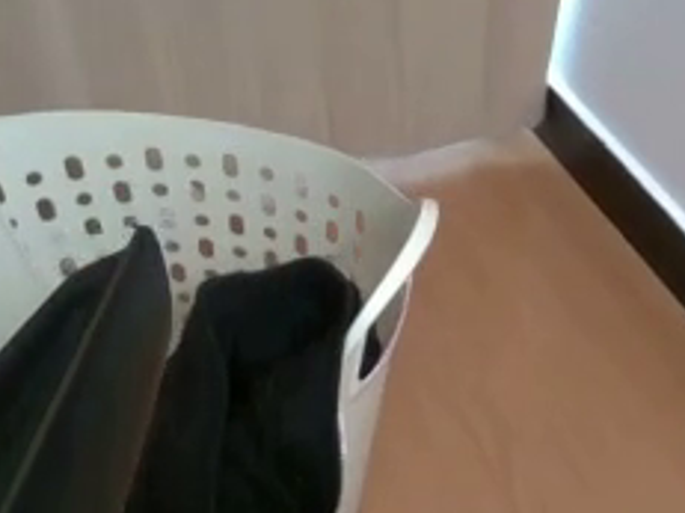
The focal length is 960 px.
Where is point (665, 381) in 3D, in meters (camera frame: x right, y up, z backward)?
(0.360, -0.137, -1.029)

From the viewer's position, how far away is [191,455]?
549 mm

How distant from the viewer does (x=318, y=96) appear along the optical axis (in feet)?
3.867

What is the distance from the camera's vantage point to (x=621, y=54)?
112.1cm

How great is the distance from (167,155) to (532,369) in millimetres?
453

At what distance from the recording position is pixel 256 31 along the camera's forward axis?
3.571ft

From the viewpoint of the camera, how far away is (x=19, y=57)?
1010mm

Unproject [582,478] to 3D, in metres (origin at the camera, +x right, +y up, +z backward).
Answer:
(0.244, -0.223, -0.939)

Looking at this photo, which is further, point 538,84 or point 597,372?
point 538,84

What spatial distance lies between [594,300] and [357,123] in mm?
369

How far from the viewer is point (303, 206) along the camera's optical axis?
85.7 centimetres

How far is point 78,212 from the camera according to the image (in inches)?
35.16

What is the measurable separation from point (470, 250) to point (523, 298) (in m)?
0.101

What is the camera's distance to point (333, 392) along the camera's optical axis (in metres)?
0.555

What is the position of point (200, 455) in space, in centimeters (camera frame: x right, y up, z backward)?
(-7.7, -11.2, -54.9)

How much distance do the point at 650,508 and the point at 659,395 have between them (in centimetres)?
15.0

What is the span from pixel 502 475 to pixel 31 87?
0.619 meters

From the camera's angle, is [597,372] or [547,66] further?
[547,66]

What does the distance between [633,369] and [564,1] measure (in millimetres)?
486

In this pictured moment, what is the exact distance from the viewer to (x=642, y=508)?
2.982 ft
